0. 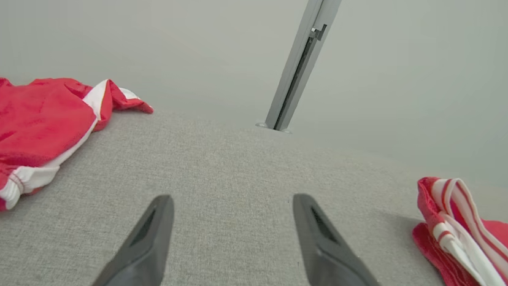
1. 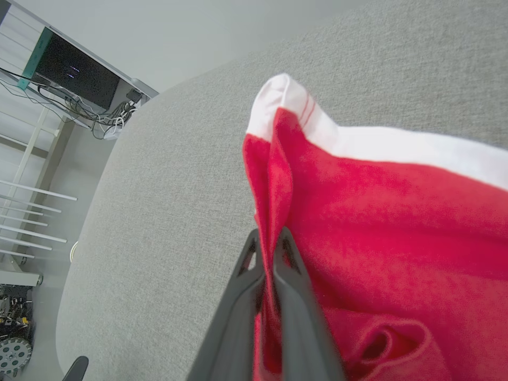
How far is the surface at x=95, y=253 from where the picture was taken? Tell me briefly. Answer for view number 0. The surface at x=95, y=253 sits 17.9 centimeters from the camera.
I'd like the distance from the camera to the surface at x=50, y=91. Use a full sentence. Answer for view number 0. Relative to the camera, the surface at x=50, y=91 sits at a depth of 31.6 centimeters.
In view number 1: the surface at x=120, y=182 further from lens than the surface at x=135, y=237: yes
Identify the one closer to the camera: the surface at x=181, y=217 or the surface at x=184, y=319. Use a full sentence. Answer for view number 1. Checking the surface at x=181, y=217 against the surface at x=184, y=319, the one with less depth is the surface at x=184, y=319.
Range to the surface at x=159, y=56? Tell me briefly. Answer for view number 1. The surface at x=159, y=56 is at a depth of 85.6 centimeters.
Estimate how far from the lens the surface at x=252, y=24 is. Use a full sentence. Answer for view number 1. From the lens, the surface at x=252, y=24 is about 64.8 centimeters away.
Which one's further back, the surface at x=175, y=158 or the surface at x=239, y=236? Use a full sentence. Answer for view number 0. Between the surface at x=239, y=236 and the surface at x=175, y=158, the one that lies farther from the camera is the surface at x=175, y=158.
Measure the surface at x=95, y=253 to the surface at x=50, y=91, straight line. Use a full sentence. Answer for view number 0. Measured point to point, the surface at x=95, y=253 and the surface at x=50, y=91 are 21.8 centimeters apart.
